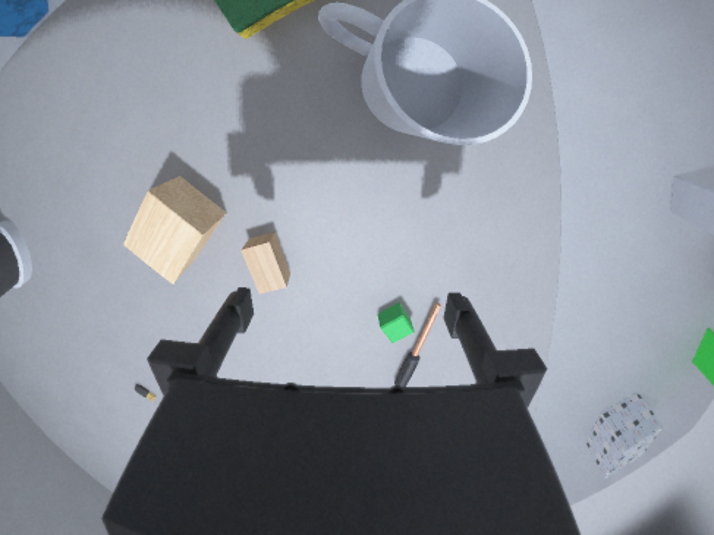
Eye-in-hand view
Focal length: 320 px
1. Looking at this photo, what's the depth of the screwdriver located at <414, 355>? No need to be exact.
31 centimeters
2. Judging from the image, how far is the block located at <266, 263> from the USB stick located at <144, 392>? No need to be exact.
29 centimeters
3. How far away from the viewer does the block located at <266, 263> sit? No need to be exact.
24 centimeters
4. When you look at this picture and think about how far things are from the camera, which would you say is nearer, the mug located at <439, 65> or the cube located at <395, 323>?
the mug
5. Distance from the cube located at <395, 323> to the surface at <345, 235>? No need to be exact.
9 centimeters
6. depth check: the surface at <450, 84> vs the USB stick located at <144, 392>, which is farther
the USB stick located at <144, 392>
